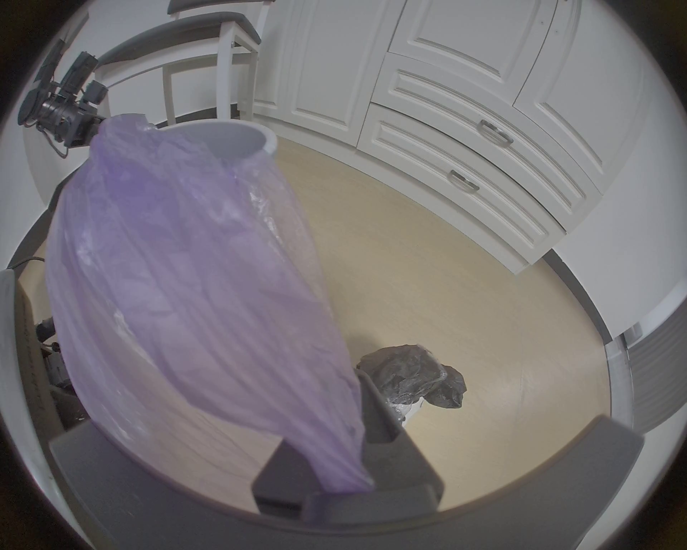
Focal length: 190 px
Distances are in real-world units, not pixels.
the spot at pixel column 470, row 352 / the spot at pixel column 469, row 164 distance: 53.3 centimetres.
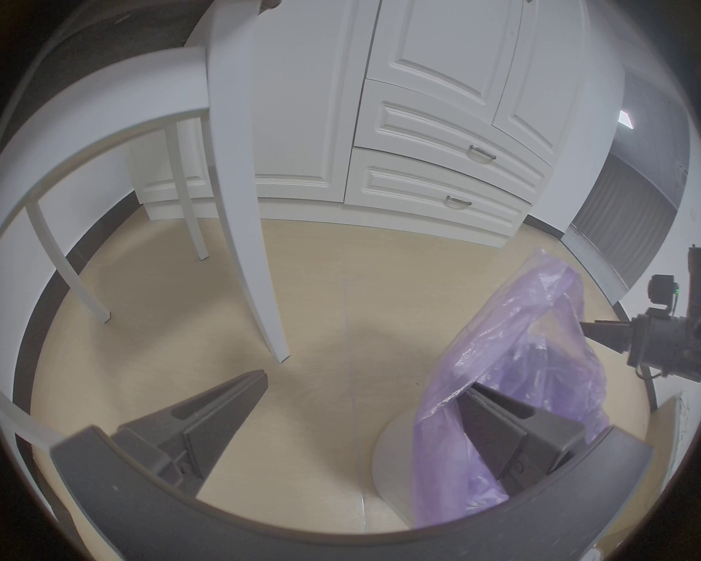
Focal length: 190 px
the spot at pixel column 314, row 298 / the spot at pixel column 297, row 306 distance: 4.3 centimetres.
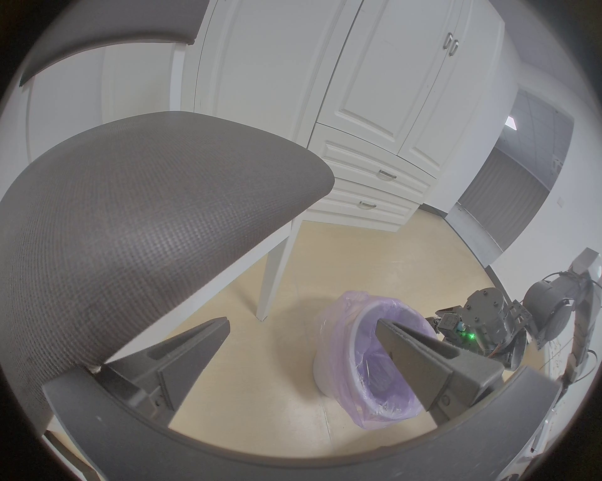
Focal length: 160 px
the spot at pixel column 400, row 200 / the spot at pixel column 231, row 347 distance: 99.7 centimetres.
